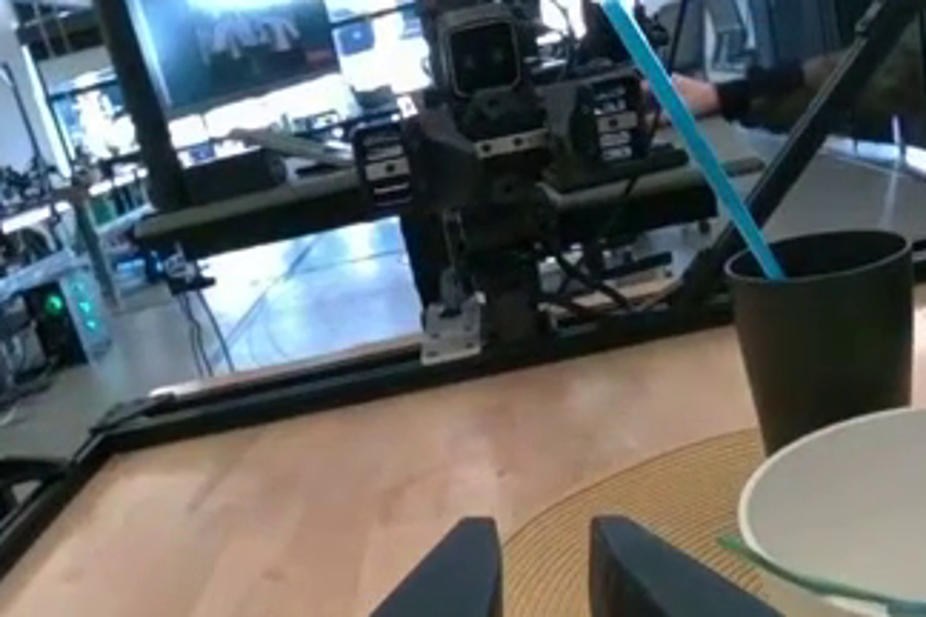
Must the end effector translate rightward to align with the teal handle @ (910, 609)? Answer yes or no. Yes.
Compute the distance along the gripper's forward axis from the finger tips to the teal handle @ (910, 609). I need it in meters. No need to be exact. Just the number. 0.13
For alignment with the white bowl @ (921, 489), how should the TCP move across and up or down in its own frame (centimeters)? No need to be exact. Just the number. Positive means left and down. (-18, 11)
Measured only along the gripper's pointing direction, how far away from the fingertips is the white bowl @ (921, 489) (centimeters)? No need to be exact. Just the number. 24
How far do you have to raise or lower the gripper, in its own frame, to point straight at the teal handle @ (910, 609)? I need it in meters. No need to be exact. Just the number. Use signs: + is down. 0.10
